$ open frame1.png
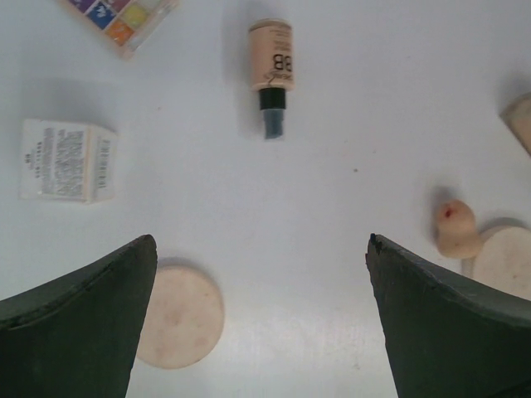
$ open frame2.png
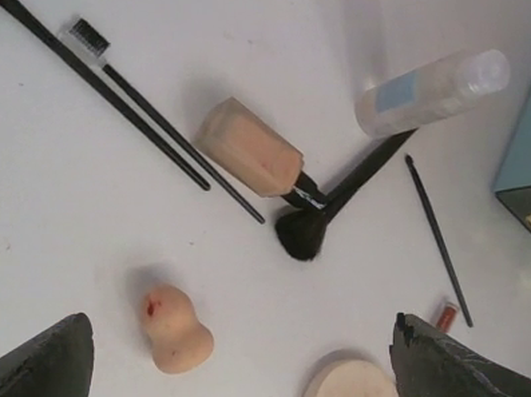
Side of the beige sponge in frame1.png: right.
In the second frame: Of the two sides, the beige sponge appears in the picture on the left.
